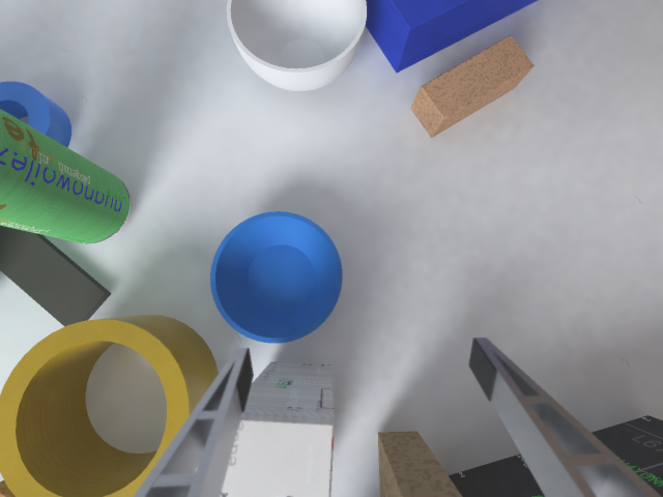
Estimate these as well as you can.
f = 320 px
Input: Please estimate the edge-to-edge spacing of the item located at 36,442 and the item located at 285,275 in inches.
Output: 1.0 inches
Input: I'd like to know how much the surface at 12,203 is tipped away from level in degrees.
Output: 90°
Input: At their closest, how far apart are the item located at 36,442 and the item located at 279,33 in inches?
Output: 6.6 inches
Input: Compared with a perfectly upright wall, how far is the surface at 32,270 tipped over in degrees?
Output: 90°
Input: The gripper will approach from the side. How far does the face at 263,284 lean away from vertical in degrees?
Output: 90°
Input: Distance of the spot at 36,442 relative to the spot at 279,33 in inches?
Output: 11.8 inches
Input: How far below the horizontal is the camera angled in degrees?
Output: 81°
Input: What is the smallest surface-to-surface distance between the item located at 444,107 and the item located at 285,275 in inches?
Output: 4.3 inches
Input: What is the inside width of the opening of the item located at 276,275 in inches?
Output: 2.9 inches
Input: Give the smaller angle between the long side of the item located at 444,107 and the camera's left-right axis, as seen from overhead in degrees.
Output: 32°
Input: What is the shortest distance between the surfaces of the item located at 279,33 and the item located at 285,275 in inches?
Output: 3.3 inches
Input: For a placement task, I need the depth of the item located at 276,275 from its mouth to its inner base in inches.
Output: 0.8 inches
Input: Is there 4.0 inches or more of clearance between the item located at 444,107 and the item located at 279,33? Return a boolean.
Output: false
